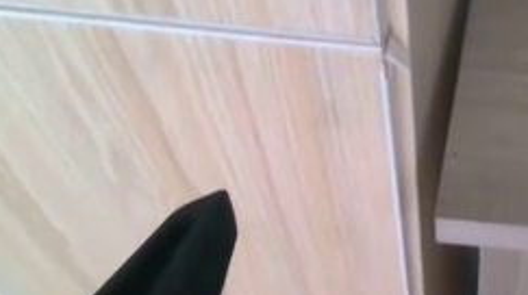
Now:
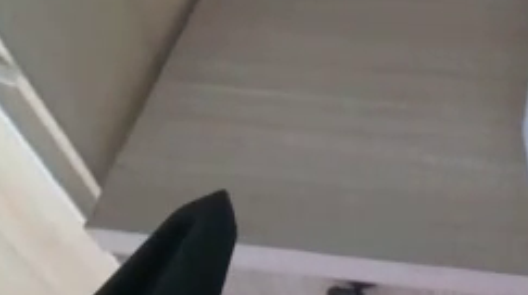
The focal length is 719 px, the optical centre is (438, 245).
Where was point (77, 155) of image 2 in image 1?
[414, 144]
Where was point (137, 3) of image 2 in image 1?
out of view
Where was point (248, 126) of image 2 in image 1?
out of view
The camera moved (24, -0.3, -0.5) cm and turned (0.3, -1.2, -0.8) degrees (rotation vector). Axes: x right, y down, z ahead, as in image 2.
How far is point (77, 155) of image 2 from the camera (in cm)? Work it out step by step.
In image 1: (414, 144)
Lens distortion: small
Corrected for the turn = (414, 144) rotated by (-0.3, 1.2, 0.8) degrees = (430, 148)
Shift in x = 430 - 77 = 353 px
Pixels from centre = 430 - 438 = -8 px
Depth = (focal length * move right - pixels from centre * move ahead) / shift = (719 * 24 - (-8) * (-0.5)) / 353 = (17256 - 4) / 353 = 17252 / 353 = 48.9 cm
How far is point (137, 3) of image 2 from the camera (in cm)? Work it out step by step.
In image 1: out of view, so can't triangulate
Depth by eye ~ 52.1 cm
